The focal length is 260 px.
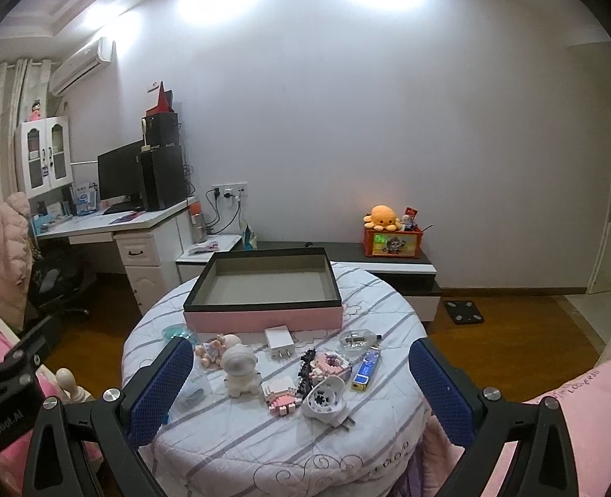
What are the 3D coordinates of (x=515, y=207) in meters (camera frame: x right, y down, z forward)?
(1.531, -0.336, 1.411)

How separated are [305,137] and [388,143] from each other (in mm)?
494

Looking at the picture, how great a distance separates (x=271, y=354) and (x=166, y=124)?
58.06 inches

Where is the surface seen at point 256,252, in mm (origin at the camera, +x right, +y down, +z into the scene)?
(-119, 9, 629)

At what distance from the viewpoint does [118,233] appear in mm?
1171

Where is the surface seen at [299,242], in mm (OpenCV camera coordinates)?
(-40, -40, 1650)

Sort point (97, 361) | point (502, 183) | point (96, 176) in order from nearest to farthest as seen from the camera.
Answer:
point (97, 361)
point (502, 183)
point (96, 176)

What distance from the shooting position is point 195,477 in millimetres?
201

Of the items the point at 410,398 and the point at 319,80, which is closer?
the point at 410,398

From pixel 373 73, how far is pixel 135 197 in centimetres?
177.5

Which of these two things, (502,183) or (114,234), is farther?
(502,183)

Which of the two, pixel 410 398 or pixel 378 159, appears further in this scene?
pixel 378 159

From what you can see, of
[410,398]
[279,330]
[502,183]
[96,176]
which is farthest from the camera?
[96,176]

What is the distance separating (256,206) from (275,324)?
1282mm

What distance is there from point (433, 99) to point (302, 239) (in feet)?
4.101

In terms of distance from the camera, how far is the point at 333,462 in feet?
0.709

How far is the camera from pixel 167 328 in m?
0.394

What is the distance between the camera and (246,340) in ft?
1.356

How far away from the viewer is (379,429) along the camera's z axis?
0.251m

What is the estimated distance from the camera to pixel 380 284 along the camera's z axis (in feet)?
1.880

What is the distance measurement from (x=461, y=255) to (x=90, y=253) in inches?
130.36

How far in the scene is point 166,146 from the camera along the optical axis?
4.208 feet

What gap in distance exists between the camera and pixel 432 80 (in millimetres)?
1202
